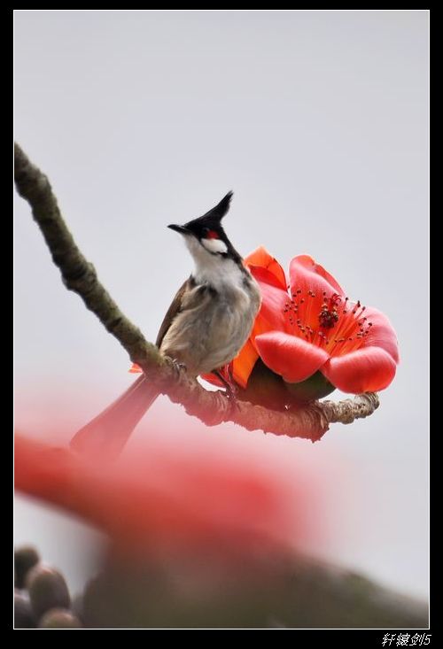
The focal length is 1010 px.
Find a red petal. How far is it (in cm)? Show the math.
Position in the image: (361, 370)
Edge pixels: (323, 374), (395, 366)
Apparent span = sqrt((395 - 323)**2 + (374 - 366)**2) = 72 px
Real span ~ 3.8 cm
Distance from the camera = focal length * real span / apparent span = 1010 * 3.8 / 72 = 53.3 cm
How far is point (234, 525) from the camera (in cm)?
32.2
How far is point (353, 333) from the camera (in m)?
0.579
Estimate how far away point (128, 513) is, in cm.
31.2
